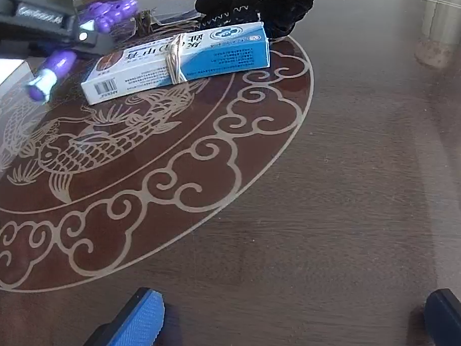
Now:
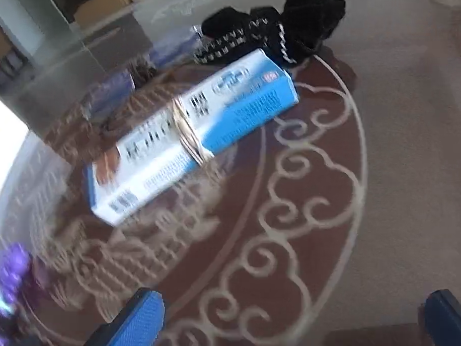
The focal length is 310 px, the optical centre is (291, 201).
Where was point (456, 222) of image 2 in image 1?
[378, 149]
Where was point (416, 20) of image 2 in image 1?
[380, 30]
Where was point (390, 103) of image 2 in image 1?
[340, 72]
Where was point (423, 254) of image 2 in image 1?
[345, 163]
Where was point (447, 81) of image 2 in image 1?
[392, 68]
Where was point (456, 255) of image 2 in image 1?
[375, 170]
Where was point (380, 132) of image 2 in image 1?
[327, 86]
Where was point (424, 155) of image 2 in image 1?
[359, 105]
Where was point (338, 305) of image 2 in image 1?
[264, 188]
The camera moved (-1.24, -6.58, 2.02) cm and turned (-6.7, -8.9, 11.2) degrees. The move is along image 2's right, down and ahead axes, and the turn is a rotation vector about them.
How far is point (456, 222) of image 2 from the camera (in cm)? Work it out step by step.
Same point in image 1: (378, 149)
Lens distortion: too large to triangulate
Estimated depth ≈ 12.5 cm
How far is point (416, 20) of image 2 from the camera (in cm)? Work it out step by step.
Same point in image 1: (380, 30)
Lens distortion: too large to triangulate
Estimated depth ≈ 20.0 cm
